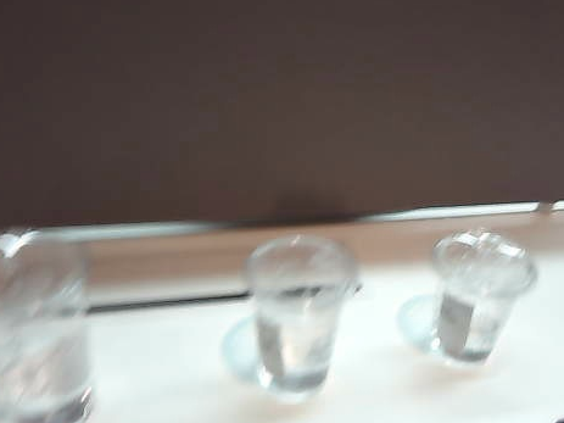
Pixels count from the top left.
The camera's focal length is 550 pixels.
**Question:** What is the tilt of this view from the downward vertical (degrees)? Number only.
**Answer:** 59

